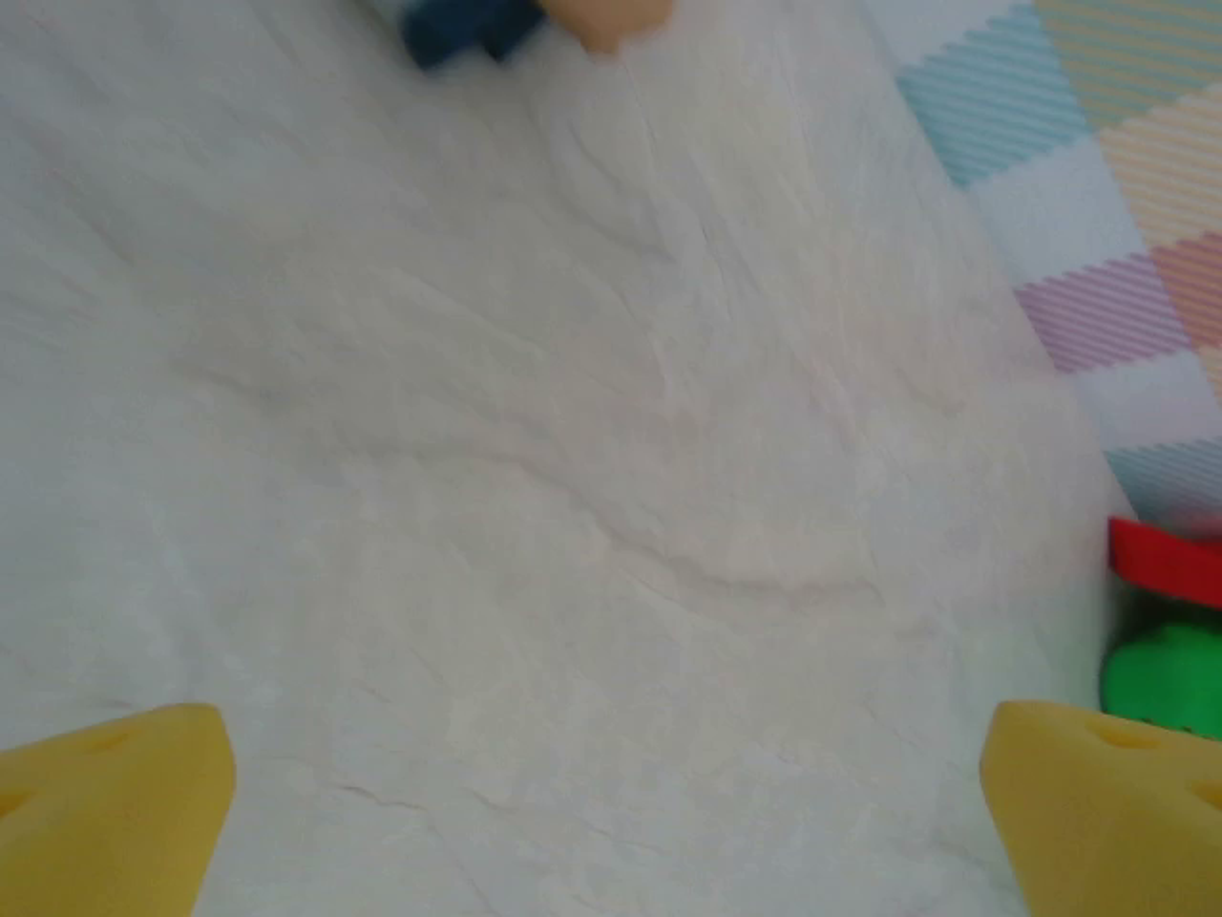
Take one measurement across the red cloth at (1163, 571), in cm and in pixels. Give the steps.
Actual span ≈ 4.4 cm
Endpoints: (1159, 594), (1171, 534)
Span in the image = √((1171 - 1159)² + (594 - 534)²) = 61 px
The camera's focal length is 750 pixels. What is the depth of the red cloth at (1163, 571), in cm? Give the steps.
Depth = focal length · actual span / span in the image = 750 · 4.4 / 61 = 54.1 cm
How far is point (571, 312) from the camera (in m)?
0.289
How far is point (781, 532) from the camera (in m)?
0.348
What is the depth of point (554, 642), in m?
0.270
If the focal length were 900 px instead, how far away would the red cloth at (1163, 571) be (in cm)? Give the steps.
Depth = focal length · actual span / span in the image = 900 · 4.4 / 61 = 64.9 cm
